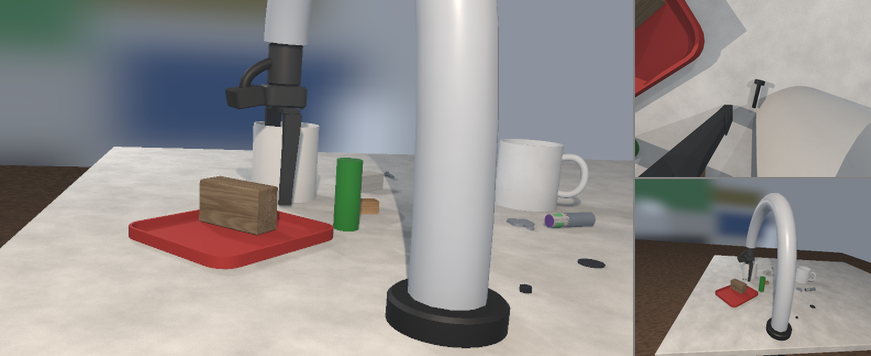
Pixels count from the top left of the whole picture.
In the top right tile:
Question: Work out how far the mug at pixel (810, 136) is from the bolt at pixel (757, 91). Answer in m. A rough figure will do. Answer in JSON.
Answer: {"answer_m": 0.07}

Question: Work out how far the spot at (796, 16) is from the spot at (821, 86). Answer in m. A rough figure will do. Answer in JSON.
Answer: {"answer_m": 0.07}

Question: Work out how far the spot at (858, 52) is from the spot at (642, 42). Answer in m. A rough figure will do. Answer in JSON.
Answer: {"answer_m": 0.19}

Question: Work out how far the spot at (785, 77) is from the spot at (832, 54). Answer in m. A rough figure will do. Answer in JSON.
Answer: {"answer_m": 0.05}

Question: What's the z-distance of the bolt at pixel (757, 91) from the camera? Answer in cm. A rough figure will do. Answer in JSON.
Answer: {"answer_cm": 12}

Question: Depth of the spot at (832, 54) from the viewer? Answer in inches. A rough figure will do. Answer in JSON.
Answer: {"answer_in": 5}

